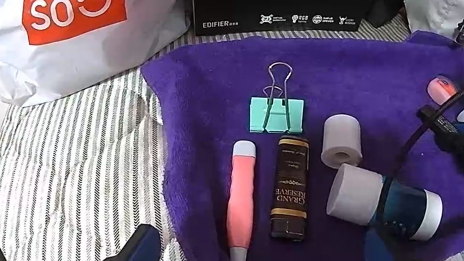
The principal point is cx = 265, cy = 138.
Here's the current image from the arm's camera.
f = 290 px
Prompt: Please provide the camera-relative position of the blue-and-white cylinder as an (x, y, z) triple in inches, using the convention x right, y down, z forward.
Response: (3.0, 1.4, 6.5)

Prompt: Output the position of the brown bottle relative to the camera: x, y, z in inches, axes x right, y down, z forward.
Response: (0.7, 1.0, 7.5)

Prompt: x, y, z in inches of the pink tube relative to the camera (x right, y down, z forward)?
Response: (-0.5, 1.2, 7.1)

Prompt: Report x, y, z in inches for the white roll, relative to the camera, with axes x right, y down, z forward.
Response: (2.2, -0.2, 7.7)

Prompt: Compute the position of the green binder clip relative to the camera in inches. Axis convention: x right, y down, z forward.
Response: (0.5, -1.1, 8.7)

